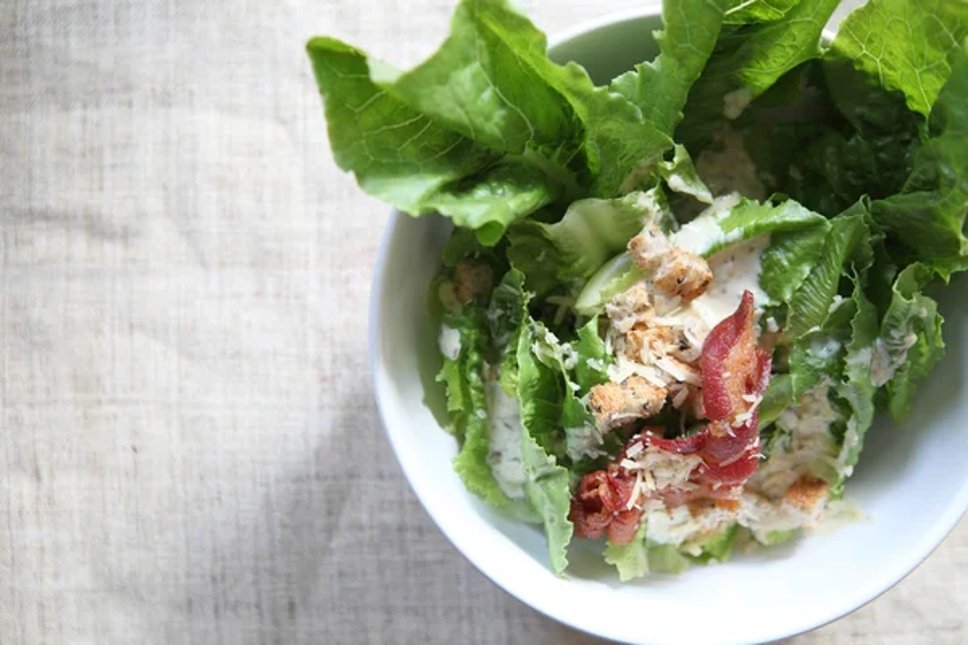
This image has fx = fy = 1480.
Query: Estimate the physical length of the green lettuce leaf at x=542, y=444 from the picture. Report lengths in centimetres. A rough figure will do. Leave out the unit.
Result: 8
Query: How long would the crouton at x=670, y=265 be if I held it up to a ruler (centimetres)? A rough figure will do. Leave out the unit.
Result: 3
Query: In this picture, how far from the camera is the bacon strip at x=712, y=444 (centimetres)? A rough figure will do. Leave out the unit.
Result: 43
